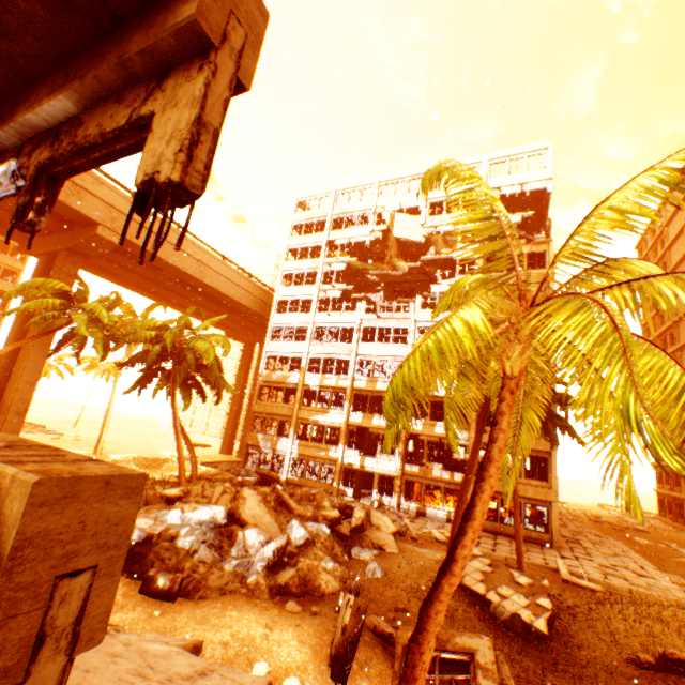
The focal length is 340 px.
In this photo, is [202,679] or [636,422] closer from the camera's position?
[636,422]

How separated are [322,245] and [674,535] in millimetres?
41650

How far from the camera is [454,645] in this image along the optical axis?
682 cm

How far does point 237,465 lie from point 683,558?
1415 inches

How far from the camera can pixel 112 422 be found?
7481 centimetres

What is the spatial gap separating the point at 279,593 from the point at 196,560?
2.51m

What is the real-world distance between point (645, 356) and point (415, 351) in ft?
8.78

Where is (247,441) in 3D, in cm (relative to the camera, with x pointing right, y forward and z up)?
(-895, 3234, -935)

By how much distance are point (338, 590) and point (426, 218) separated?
28988 millimetres

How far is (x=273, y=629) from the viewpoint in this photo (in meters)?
7.38

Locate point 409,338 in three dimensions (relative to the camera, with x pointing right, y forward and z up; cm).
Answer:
(558, 2859, 31)

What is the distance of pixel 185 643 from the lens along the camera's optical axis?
5320 millimetres

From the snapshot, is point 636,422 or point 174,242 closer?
point 636,422

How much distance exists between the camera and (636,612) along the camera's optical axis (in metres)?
11.1

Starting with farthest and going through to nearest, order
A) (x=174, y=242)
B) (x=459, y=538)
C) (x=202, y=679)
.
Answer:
(x=174, y=242), (x=459, y=538), (x=202, y=679)

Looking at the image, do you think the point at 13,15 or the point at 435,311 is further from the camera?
the point at 435,311

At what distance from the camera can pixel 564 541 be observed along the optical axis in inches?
901

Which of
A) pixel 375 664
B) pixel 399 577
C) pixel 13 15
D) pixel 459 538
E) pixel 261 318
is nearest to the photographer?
pixel 13 15

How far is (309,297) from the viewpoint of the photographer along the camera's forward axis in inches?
1351

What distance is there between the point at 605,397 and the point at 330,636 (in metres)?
8.02

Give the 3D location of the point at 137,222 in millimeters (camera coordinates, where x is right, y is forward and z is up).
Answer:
(-15279, 25531, 8976)

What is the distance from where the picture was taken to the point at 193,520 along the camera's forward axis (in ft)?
33.5

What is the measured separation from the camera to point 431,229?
1207 inches
